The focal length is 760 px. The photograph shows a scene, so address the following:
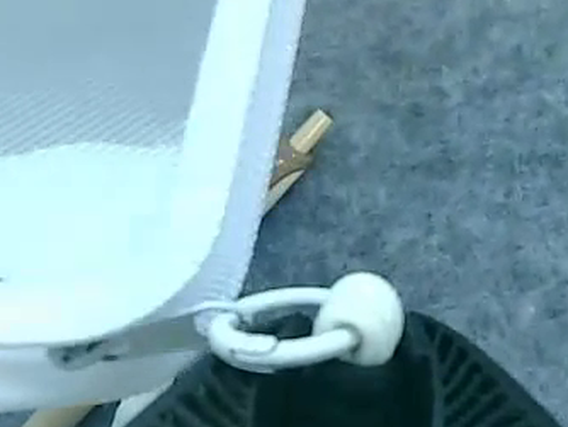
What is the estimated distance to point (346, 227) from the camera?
0.636 ft

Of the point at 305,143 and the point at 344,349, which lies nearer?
the point at 344,349

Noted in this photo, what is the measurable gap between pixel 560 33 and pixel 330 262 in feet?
0.266

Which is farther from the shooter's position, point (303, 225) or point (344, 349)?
point (303, 225)

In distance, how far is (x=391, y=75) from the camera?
19.6 cm

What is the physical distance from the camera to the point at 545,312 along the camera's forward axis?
172mm

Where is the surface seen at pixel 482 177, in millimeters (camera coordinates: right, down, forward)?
(48, -9, 183)

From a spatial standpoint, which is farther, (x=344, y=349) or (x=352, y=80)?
(x=352, y=80)

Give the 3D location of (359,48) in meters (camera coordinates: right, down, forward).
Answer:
(0.020, -0.044, 0.201)

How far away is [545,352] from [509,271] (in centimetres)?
2.0

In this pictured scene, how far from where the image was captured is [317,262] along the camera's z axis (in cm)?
19.5

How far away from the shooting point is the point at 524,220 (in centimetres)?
17.7

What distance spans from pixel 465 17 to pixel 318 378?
0.385ft

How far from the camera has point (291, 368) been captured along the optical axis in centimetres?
10.9

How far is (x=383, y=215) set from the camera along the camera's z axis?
191 millimetres

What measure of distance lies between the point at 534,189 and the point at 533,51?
0.035m

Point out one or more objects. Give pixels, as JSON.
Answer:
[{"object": "pouch", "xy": [36, 34]}]

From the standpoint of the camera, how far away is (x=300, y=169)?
0.647ft
